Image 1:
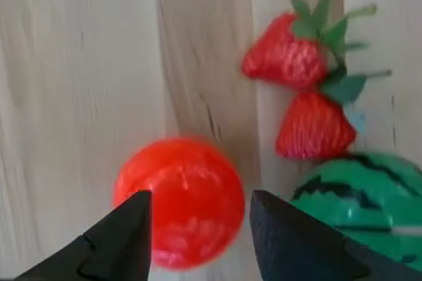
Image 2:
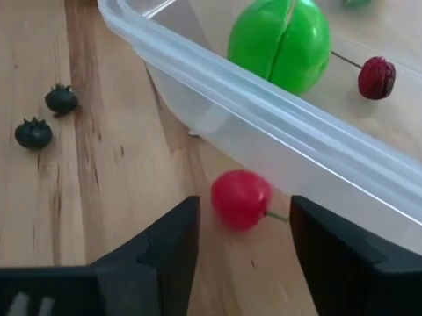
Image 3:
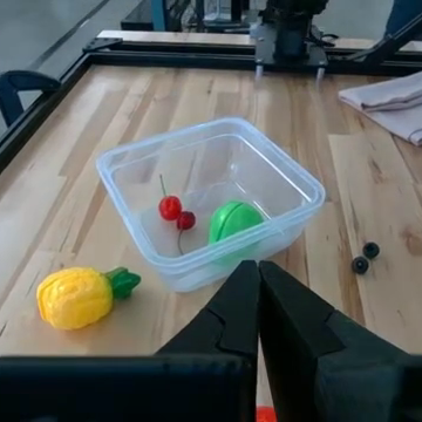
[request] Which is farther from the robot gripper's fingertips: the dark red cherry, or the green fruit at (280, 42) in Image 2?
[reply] The dark red cherry.
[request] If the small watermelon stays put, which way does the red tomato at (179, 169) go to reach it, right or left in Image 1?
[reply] Right.
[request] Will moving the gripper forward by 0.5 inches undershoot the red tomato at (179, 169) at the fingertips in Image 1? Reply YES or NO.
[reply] YES.
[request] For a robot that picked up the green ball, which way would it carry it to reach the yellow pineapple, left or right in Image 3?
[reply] Left.
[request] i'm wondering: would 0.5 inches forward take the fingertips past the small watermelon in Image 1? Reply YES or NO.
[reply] NO.
